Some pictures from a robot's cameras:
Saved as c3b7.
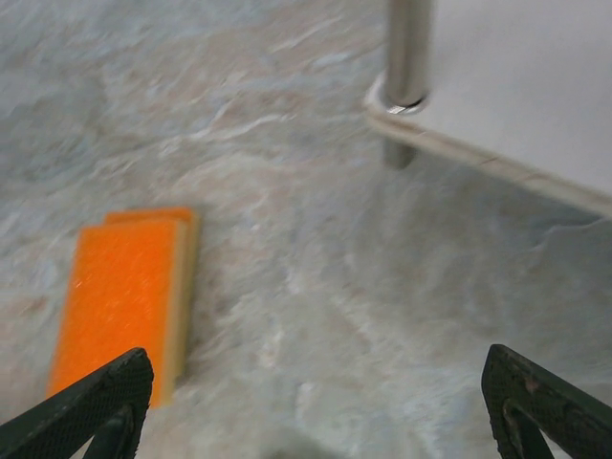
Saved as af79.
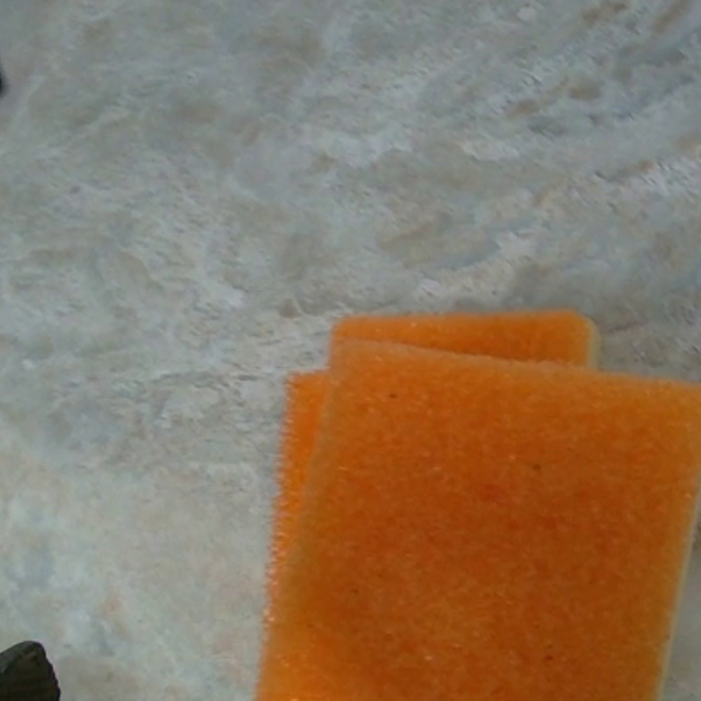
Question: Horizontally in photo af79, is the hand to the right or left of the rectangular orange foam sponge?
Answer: left

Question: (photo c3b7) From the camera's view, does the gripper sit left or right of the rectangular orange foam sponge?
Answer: right

